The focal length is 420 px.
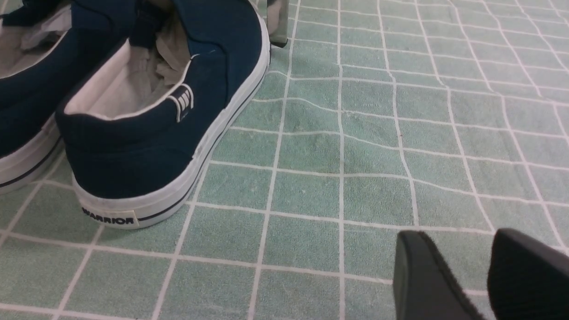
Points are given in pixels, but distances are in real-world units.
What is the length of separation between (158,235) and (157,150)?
55 millimetres

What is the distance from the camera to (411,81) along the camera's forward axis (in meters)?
0.408

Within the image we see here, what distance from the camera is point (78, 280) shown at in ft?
0.756

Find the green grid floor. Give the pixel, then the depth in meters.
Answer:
[357,153], 0.325 meters

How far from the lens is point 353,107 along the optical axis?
36.7cm

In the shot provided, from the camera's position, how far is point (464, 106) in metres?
0.382

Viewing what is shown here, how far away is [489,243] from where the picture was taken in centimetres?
27.0

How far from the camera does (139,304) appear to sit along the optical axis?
0.733 feet

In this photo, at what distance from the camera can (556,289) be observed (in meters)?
0.091

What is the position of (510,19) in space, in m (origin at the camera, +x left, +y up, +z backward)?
(-0.289, 0.180, -0.536)

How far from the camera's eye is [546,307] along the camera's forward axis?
0.094m

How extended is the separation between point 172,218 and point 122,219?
0.030 meters

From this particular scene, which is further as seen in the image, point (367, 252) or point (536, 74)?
point (536, 74)

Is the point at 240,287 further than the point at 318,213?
No

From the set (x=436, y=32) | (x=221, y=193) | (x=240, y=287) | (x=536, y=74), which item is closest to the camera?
(x=240, y=287)

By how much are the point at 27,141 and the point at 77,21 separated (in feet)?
0.306

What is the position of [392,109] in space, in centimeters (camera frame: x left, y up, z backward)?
(-9.5, 4.5, -37.1)

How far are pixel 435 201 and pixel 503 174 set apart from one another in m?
0.070
